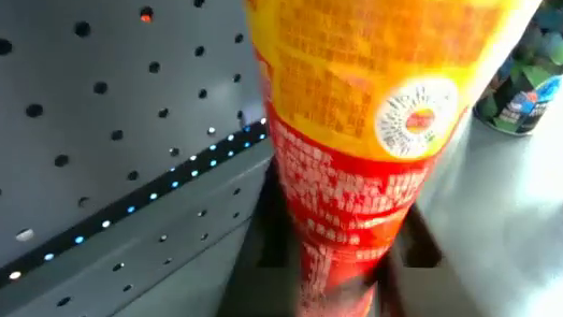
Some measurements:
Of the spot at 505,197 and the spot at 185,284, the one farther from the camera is the spot at 505,197.
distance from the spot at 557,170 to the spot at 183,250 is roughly thirty-three centimetres
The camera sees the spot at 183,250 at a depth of twenty centimetres.
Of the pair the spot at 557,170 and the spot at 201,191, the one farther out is the spot at 557,170.
